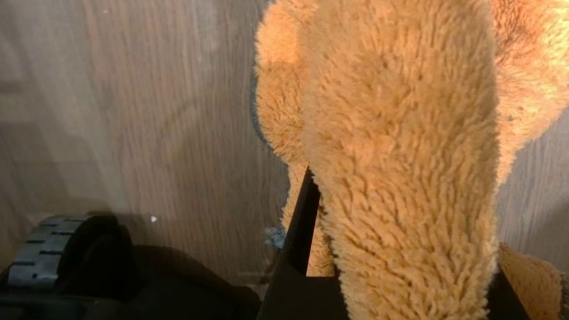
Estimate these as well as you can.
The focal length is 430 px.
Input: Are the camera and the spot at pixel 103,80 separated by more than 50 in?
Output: no
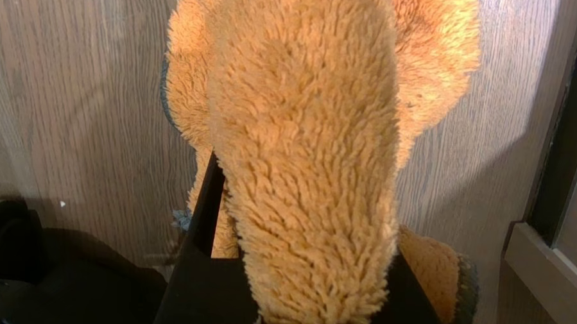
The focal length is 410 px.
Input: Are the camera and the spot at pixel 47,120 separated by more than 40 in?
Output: no
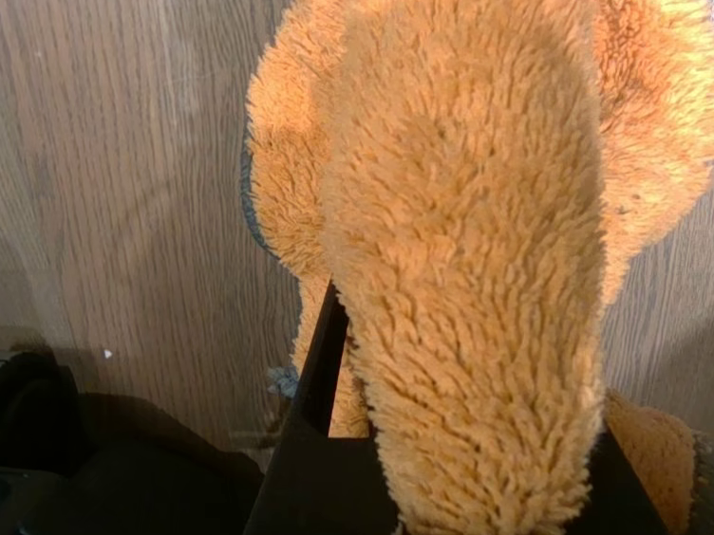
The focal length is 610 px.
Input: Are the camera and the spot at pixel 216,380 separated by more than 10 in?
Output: yes
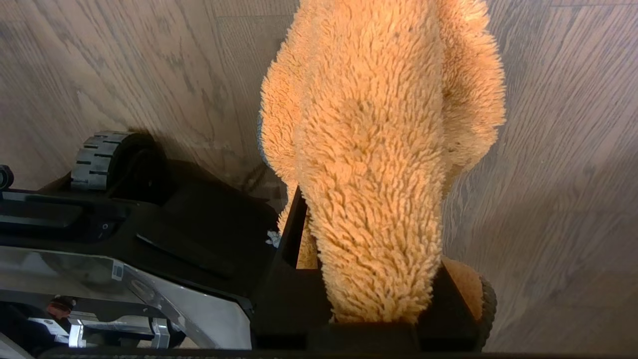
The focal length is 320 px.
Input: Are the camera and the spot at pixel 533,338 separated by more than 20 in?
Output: yes
